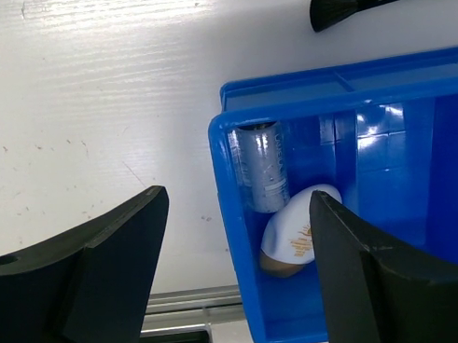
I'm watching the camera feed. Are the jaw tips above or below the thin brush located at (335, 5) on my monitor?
below

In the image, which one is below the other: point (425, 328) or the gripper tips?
point (425, 328)

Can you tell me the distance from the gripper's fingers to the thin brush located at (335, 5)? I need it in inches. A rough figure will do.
about 7 inches

